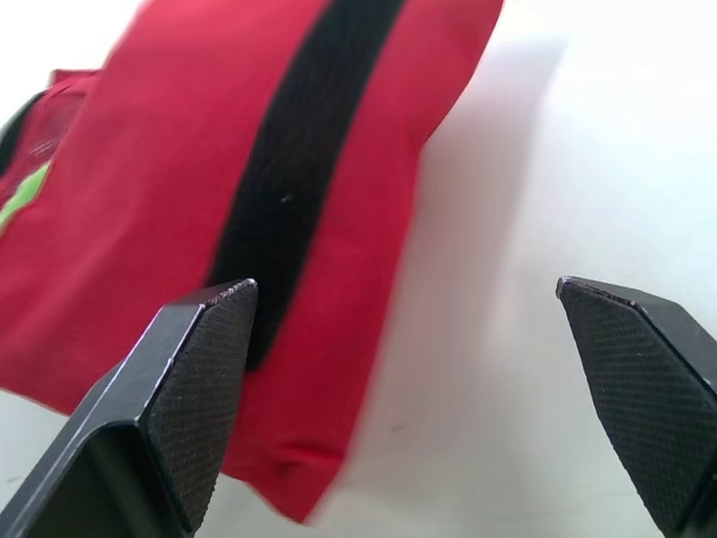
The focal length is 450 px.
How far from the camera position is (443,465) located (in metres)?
0.109

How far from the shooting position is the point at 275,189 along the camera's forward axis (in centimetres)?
10.9

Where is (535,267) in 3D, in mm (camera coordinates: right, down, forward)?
(50, 0, 127)

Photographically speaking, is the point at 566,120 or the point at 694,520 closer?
the point at 694,520

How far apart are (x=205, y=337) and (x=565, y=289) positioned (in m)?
0.077

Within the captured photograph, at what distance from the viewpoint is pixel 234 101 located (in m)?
0.122

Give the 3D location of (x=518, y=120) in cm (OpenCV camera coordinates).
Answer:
(5.5, -5.1, 15.3)

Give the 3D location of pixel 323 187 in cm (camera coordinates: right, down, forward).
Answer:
(-0.8, -2.0, 10.8)

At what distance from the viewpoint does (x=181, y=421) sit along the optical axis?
0.208 feet

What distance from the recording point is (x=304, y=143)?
0.111m

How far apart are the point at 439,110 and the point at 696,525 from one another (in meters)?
0.103

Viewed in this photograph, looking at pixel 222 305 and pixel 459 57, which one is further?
pixel 459 57

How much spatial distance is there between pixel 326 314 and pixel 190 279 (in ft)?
0.118

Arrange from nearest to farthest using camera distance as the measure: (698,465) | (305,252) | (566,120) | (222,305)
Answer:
(698,465)
(222,305)
(305,252)
(566,120)

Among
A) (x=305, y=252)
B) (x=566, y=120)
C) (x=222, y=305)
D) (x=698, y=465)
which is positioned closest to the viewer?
(x=698, y=465)

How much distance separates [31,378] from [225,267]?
0.197 ft

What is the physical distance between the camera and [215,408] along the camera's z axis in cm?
7.4

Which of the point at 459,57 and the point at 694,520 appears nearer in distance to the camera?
the point at 694,520

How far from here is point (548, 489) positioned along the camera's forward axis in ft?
0.322

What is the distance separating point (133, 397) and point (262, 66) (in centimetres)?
9.8

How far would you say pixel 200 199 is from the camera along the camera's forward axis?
116mm

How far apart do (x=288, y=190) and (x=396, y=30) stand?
52 millimetres

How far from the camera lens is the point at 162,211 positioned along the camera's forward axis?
11.7 cm
